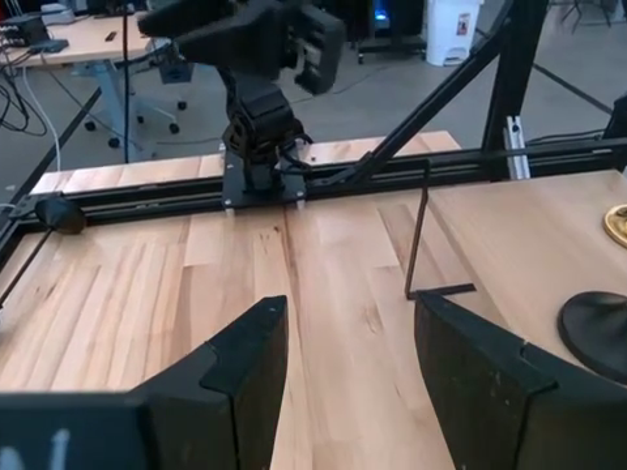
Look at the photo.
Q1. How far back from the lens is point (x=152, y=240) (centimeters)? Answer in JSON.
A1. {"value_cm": 60.2}

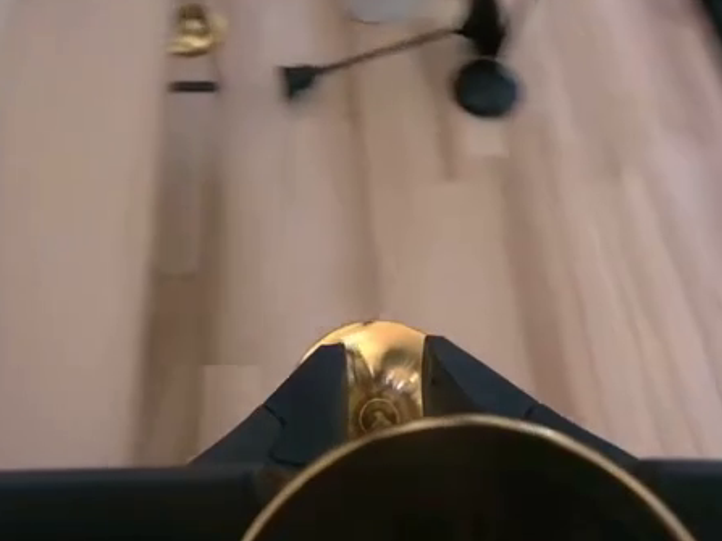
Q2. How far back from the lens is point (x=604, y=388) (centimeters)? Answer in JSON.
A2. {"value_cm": 40.3}

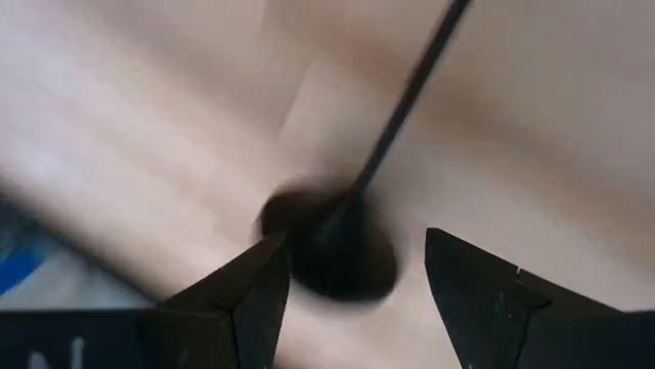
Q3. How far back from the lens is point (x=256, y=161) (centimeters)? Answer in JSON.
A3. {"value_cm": 18.8}

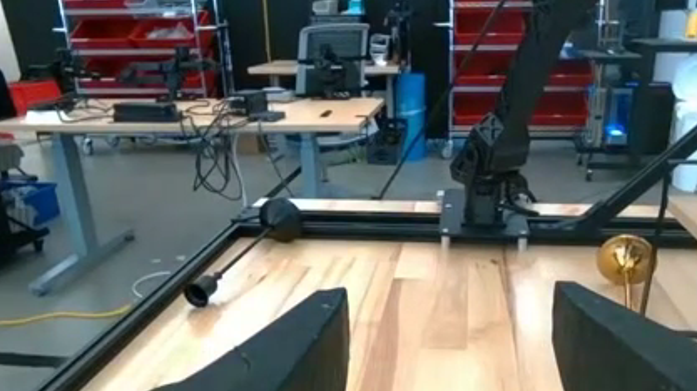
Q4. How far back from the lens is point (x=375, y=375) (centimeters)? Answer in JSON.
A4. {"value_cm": 48.8}

